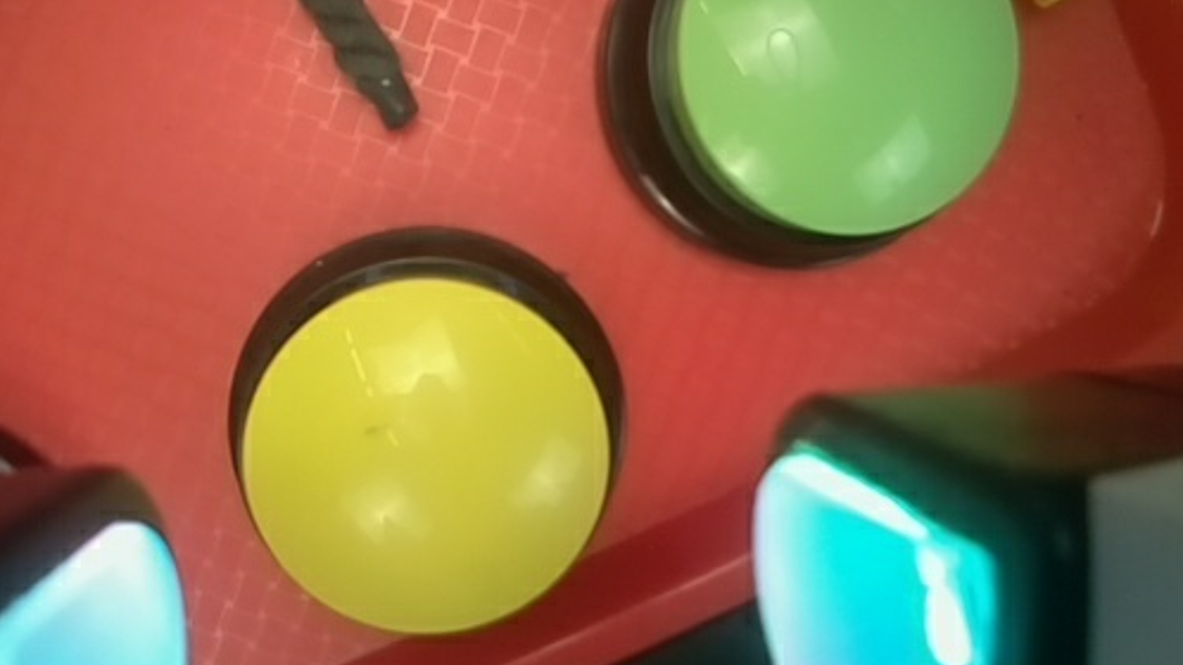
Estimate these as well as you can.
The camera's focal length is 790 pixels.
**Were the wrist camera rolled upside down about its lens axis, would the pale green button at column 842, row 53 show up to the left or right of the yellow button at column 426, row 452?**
left

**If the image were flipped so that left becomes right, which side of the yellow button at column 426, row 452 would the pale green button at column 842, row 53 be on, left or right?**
left

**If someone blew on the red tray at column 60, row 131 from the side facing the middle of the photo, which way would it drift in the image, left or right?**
left

